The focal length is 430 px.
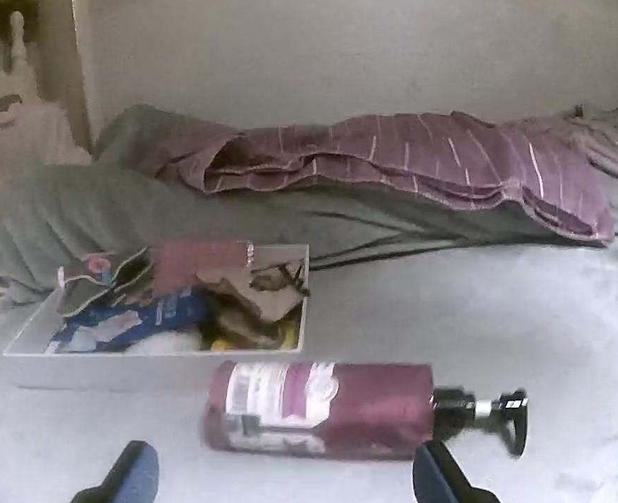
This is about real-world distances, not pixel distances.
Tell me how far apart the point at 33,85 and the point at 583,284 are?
1506 millimetres

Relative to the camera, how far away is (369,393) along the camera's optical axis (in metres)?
0.226

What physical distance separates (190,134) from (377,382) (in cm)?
86.7

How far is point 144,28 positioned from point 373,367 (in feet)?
4.446

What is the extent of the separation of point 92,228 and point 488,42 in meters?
1.266

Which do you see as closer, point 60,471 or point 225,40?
point 60,471

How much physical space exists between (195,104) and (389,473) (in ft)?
4.165

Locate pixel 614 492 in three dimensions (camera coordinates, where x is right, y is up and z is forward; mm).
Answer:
(182, -126, 174)

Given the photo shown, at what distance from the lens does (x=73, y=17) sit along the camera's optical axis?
1.143 metres

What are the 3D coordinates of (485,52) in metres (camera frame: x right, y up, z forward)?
(0.559, 0.657, 1.197)

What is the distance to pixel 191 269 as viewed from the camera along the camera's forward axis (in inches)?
17.07

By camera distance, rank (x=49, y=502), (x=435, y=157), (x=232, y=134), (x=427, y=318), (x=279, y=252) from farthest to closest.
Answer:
(x=232, y=134) > (x=435, y=157) > (x=279, y=252) > (x=427, y=318) > (x=49, y=502)

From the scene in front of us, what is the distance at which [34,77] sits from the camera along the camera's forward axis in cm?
114.2

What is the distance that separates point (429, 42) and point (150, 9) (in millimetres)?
861

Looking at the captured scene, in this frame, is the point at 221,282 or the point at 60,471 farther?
the point at 221,282

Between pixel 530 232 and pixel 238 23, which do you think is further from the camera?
pixel 238 23

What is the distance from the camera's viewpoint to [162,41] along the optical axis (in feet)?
3.953

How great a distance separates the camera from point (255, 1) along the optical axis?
116.8 centimetres

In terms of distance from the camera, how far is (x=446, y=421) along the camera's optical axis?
8.97 inches

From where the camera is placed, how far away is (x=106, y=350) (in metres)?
0.315

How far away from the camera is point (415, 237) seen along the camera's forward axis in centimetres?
54.5

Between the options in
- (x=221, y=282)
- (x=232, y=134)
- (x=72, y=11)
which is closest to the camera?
(x=221, y=282)

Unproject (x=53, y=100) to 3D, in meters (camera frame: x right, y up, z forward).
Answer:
(-0.827, 0.548, 1.203)
